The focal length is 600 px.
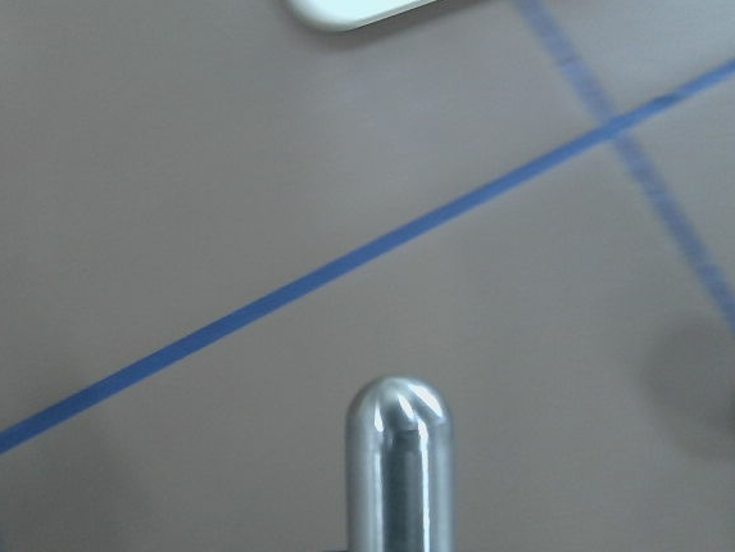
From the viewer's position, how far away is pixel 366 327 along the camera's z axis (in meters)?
0.317

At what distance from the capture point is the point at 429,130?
1.160 feet

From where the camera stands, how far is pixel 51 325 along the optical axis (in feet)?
0.963

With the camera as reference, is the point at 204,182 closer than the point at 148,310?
No

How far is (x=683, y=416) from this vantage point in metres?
0.331

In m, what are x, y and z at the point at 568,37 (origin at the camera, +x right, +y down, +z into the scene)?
(0.130, -0.154, 0.385)

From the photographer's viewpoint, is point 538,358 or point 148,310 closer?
point 148,310

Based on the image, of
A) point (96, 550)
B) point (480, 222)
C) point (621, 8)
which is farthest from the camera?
point (621, 8)

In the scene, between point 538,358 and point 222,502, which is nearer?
point 222,502

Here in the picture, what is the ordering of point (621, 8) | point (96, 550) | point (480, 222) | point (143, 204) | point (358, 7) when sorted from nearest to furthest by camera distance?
point (96, 550)
point (143, 204)
point (480, 222)
point (358, 7)
point (621, 8)

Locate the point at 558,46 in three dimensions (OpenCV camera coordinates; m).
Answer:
(0.122, -0.147, 0.382)

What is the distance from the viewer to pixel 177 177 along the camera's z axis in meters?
0.323

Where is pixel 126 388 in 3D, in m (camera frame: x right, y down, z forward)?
(-0.118, 0.055, 0.291)

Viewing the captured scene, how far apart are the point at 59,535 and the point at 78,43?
260 mm

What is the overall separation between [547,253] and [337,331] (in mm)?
130

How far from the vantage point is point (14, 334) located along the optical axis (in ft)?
0.951

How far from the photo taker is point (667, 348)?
1.118 feet

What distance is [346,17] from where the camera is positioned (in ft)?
1.191

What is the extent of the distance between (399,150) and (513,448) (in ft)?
0.578

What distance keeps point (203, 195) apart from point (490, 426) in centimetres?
19.7

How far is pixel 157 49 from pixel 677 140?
1.056 ft

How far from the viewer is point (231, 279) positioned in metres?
0.313

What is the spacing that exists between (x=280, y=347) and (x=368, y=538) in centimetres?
19.0
